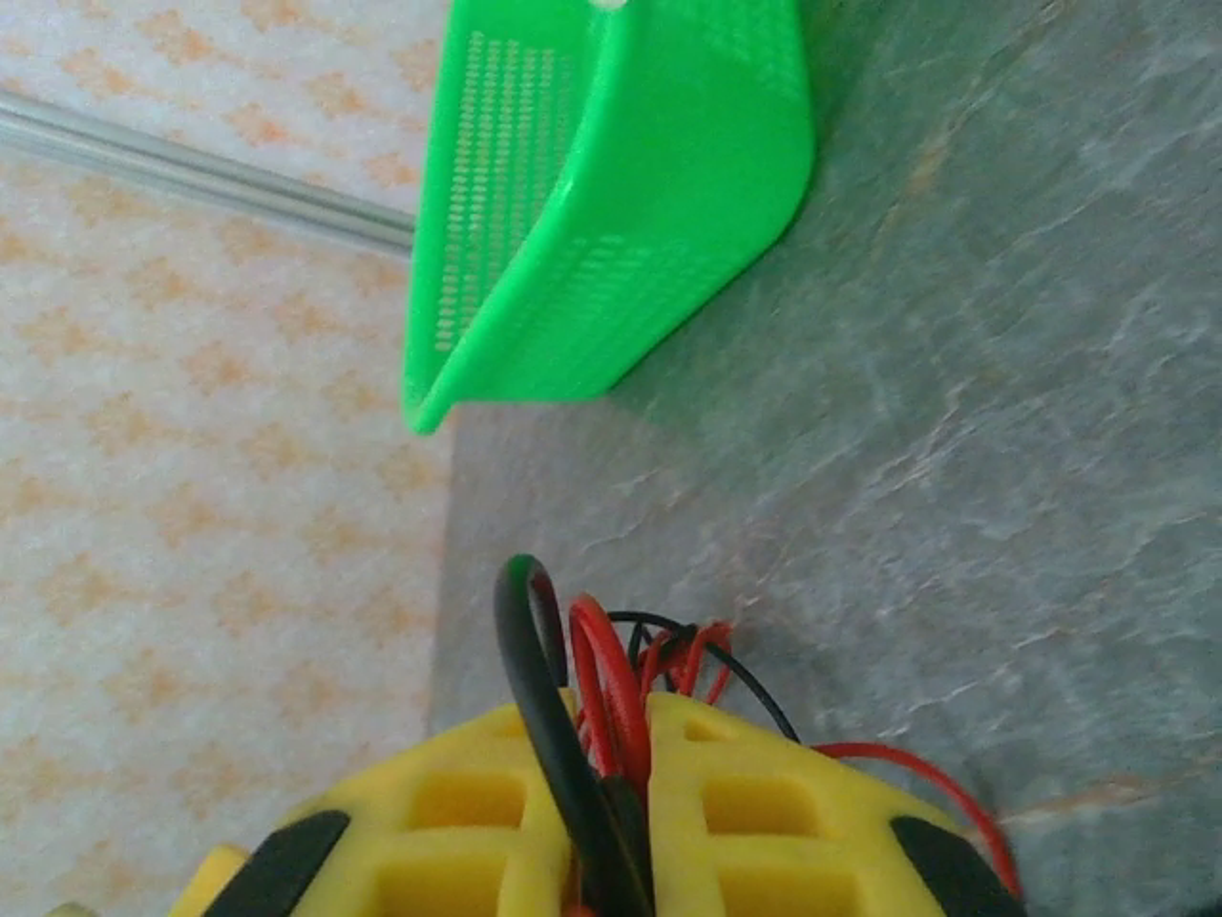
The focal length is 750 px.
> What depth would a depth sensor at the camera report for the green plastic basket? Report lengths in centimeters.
Looks like 20.4 centimeters.
